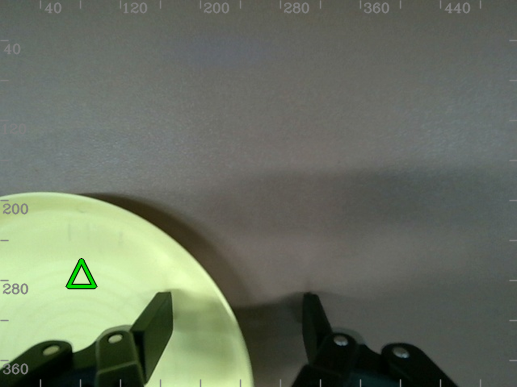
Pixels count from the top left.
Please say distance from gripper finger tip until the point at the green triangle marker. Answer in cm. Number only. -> 8.0
